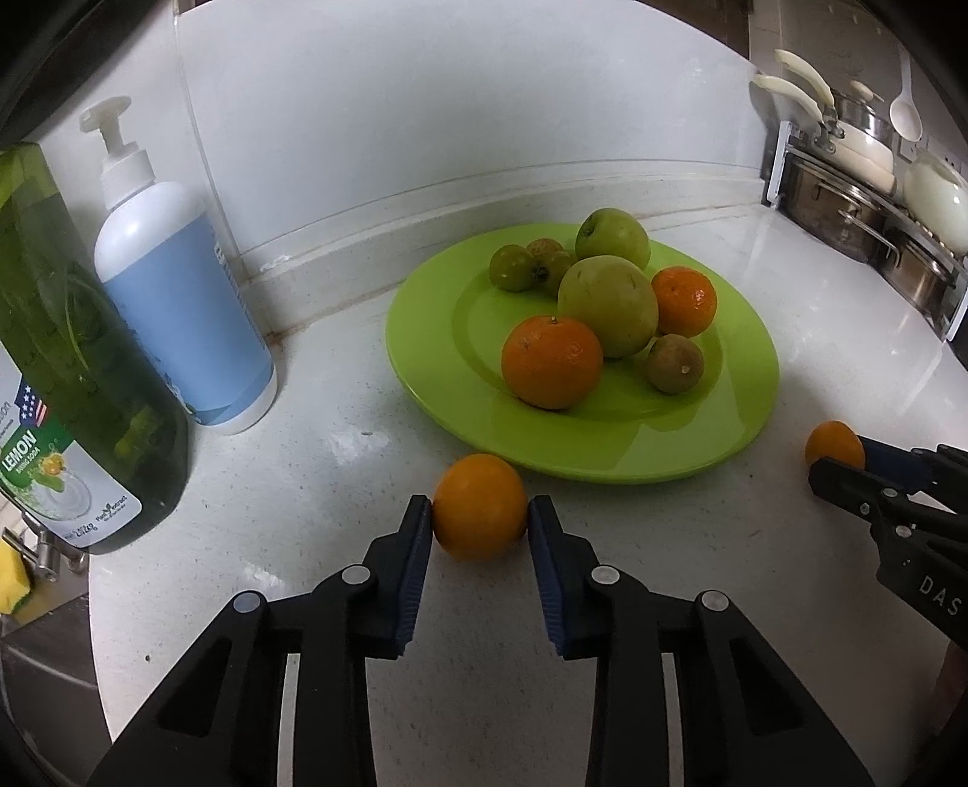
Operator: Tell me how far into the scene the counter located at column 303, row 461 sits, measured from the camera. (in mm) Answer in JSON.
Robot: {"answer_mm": 159}
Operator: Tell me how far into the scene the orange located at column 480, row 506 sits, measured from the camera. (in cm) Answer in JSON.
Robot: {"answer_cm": 10.8}
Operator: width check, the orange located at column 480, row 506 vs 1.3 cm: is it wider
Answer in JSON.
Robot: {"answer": true}
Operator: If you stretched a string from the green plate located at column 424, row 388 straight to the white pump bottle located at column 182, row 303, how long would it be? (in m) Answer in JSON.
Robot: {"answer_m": 0.114}
